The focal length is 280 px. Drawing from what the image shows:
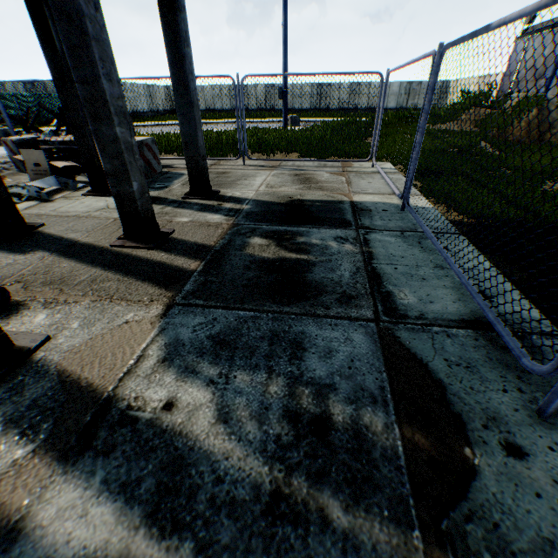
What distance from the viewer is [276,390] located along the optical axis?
1854mm

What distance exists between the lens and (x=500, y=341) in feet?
7.23

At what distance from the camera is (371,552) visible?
119 centimetres

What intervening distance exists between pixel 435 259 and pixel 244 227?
8.55 ft

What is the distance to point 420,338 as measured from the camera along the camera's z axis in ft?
7.34

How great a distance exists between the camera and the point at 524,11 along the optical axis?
6.67ft

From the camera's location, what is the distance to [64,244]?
12.4ft

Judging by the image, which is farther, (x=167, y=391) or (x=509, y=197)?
(x=509, y=197)

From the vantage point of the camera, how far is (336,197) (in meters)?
5.49

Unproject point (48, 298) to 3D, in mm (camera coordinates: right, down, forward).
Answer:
(-2270, 193, 2746)

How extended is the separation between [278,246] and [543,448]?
2.93 m

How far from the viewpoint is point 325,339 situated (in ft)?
7.35

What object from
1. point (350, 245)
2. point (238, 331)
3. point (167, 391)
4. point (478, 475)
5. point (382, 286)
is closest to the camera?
point (478, 475)

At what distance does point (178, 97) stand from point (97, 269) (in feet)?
10.9

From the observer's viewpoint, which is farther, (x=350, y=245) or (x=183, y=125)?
(x=183, y=125)

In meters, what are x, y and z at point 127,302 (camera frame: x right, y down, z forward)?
(-1.46, 0.22, 2.69)

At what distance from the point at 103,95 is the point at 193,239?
1.79 meters

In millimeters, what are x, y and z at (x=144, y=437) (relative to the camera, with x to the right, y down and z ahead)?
(-774, 909, 1603)

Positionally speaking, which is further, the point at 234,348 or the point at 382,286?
the point at 382,286

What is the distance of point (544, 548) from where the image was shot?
119 cm

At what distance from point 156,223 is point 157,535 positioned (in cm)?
344

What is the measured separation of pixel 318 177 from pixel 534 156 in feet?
20.1

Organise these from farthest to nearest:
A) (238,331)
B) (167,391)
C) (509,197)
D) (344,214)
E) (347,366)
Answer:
1. (509,197)
2. (344,214)
3. (238,331)
4. (347,366)
5. (167,391)
